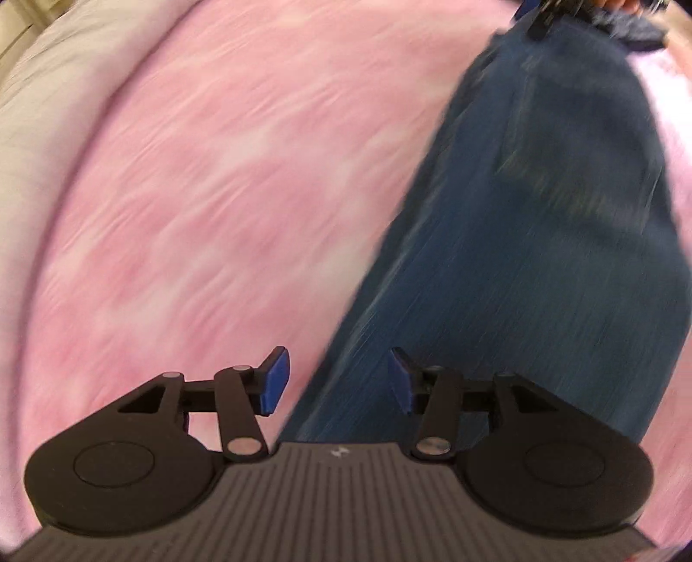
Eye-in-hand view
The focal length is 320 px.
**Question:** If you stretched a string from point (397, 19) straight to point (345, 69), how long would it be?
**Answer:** about 12.8 cm

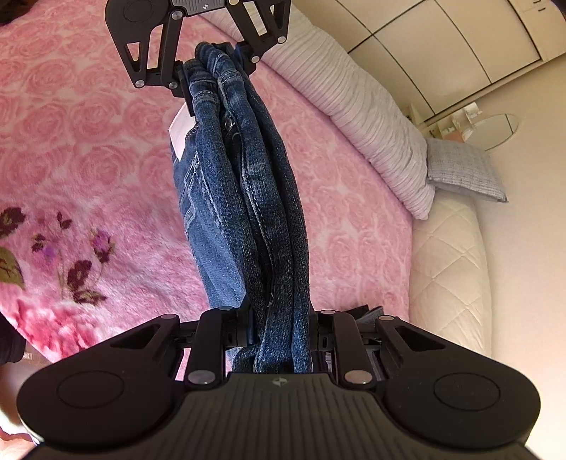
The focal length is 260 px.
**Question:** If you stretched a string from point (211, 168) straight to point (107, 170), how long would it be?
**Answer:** about 34.7 cm

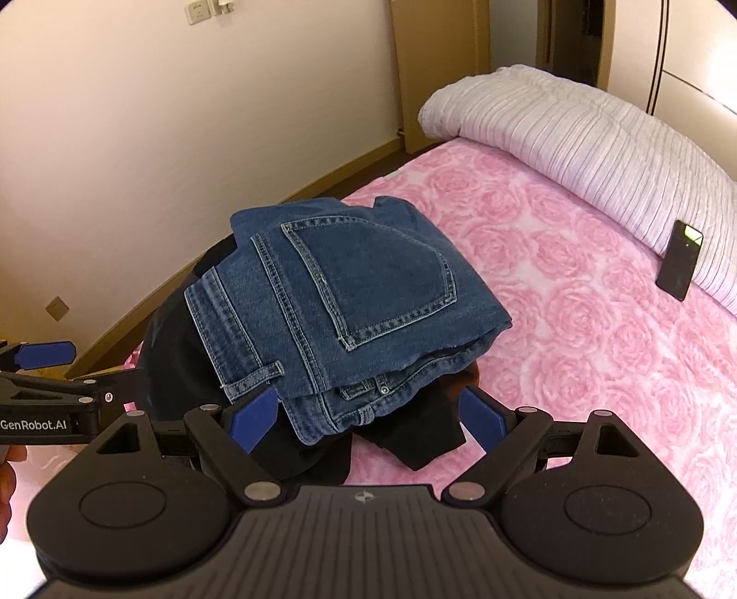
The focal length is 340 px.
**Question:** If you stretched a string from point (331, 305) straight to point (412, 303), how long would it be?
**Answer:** about 8.8 cm

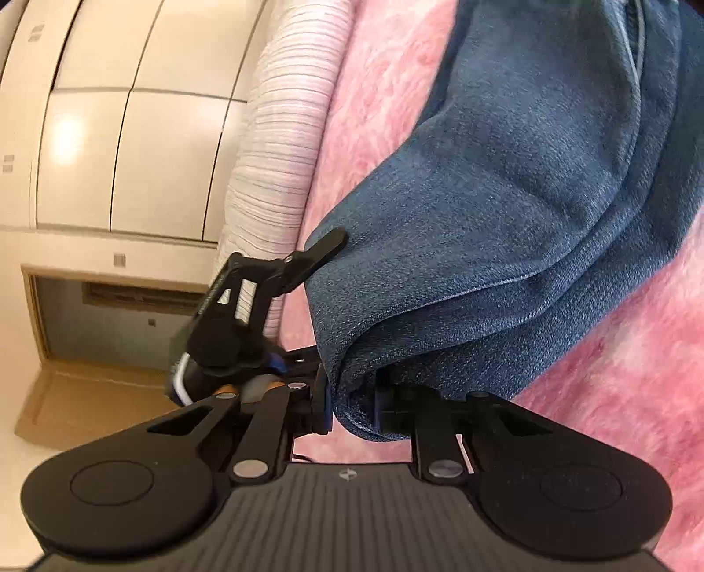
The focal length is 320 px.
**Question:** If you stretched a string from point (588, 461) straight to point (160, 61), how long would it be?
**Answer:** about 221.1 cm

